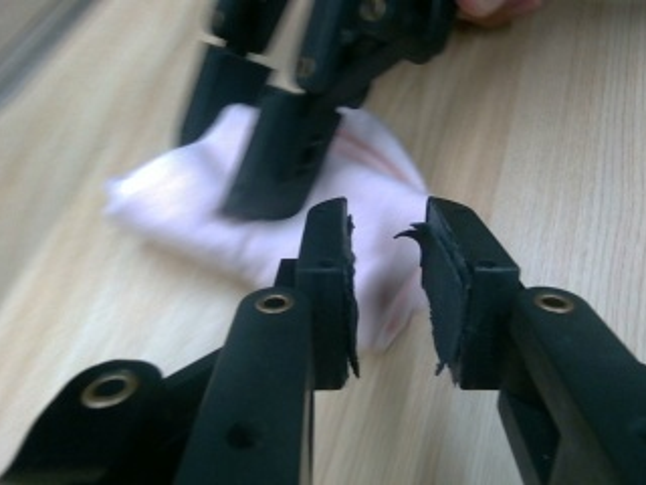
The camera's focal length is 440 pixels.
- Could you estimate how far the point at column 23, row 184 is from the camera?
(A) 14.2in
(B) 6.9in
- (B)
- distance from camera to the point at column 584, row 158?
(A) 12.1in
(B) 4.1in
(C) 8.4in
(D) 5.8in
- (D)
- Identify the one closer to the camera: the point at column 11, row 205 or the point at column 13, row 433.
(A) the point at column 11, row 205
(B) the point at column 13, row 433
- (B)
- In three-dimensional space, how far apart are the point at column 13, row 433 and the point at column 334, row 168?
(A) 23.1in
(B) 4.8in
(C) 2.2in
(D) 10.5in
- (B)
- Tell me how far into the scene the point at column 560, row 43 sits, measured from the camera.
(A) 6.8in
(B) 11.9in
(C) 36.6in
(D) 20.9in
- (A)
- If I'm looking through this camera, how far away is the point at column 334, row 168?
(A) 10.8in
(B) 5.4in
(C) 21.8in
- (B)
